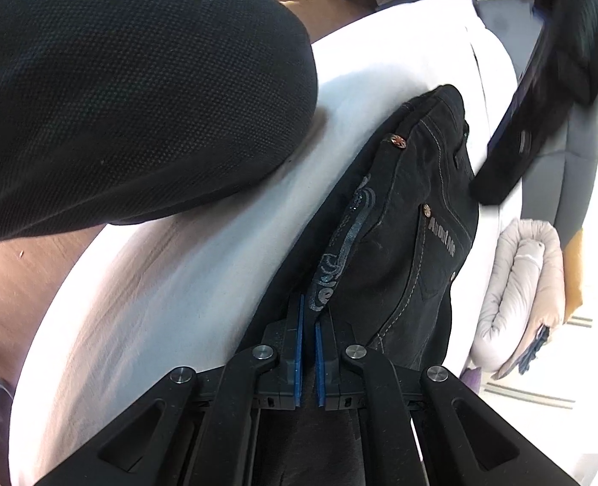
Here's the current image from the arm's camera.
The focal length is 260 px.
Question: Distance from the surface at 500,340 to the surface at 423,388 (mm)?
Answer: about 1201 mm

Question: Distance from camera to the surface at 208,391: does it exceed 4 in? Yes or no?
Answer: no

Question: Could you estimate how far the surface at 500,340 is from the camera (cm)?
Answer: about 83.7 cm

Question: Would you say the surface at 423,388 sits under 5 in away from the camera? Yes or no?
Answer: yes

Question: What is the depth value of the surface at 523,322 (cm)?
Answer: about 83.2 cm

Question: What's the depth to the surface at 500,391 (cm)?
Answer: about 167.4 cm

